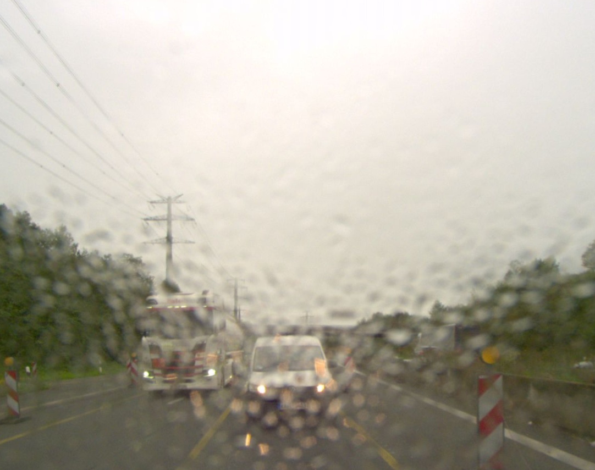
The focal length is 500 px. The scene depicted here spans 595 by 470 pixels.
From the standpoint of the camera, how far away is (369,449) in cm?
749

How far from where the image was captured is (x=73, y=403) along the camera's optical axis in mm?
15007

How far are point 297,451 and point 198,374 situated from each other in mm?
8369

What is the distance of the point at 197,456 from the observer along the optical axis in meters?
7.12

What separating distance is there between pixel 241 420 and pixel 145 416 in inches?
104

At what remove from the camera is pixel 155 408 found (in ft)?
44.1

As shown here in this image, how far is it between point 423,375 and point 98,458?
13356 millimetres

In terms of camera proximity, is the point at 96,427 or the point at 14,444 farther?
the point at 96,427

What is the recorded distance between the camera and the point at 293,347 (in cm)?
1080

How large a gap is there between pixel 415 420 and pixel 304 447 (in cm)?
346

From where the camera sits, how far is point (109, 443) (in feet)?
27.2

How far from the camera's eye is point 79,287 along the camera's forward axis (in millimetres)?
50566

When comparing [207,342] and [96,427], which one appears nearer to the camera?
[96,427]

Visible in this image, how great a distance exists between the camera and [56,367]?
34752 mm

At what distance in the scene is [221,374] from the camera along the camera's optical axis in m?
15.9

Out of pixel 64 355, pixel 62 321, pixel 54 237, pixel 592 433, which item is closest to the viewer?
pixel 592 433

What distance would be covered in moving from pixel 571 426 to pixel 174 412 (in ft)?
29.9

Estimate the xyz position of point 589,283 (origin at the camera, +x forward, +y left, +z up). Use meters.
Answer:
(61.49, -34.47, -6.22)

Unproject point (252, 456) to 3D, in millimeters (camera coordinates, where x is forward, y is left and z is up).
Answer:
(7105, 715, -3358)

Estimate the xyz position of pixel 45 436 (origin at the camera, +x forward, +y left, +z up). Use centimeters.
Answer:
(918, 510, -398)

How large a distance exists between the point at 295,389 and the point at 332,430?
126cm

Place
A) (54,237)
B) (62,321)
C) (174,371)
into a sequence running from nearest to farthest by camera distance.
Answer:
(174,371)
(62,321)
(54,237)
